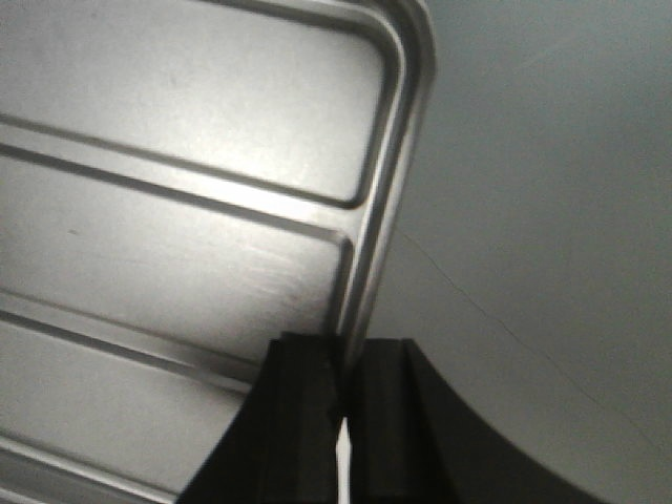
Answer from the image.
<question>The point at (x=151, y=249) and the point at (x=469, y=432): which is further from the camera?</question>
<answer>the point at (x=151, y=249)</answer>
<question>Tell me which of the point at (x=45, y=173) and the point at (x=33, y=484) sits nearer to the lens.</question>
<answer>the point at (x=45, y=173)</answer>
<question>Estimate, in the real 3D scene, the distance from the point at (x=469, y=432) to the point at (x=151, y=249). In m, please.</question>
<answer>approximately 0.088 m</answer>
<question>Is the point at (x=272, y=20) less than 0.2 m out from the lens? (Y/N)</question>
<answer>Y</answer>
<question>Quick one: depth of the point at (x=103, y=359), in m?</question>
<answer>approximately 0.142 m</answer>
